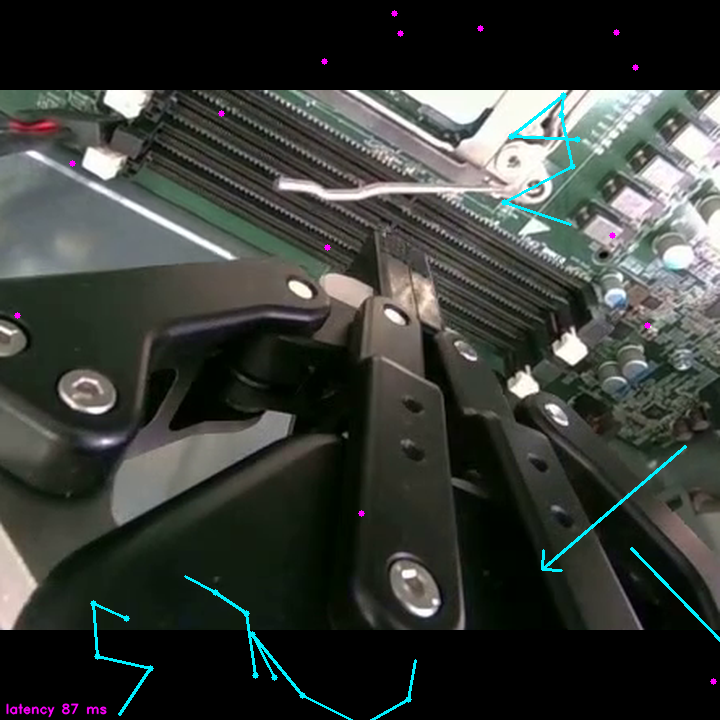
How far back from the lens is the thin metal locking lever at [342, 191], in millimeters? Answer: Close to 181 mm.
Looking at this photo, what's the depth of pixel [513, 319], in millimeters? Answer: Pixel [513, 319] sits about 207 mm away.
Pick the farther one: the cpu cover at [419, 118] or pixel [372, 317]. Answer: The cpu cover at [419, 118] sits farther back.
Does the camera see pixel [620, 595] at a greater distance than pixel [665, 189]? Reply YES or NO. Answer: NO.
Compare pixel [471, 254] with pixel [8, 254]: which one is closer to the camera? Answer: pixel [8, 254]
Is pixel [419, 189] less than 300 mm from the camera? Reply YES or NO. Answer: YES.
